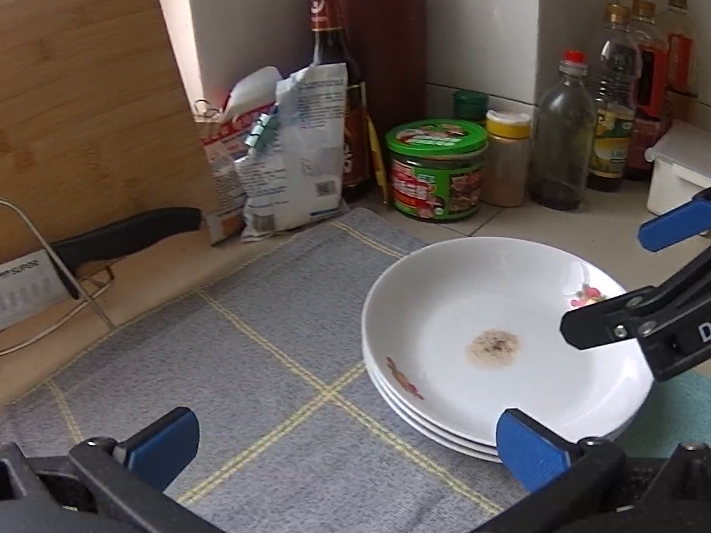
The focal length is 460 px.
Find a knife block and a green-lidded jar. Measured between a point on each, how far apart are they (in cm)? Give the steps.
Knife block: at (382, 19), depth ≈ 41.7 cm
Green-lidded jar: at (437, 156), depth ≈ 39.7 cm
Difference across the image ≈ 17.2 cm
Depth difference = 41.7 - 39.7 = 2.0 cm
Straight-line distance = √(difference across the image² + depth difference²) = √(17.2² + 2.0²) = 17.3 cm
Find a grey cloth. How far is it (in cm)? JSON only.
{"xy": [304, 449], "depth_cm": 25.0}
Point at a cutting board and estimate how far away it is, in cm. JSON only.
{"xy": [45, 97], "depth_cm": 26.7}
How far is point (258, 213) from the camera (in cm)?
42.0
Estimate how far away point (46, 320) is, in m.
0.339
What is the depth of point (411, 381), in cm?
25.2
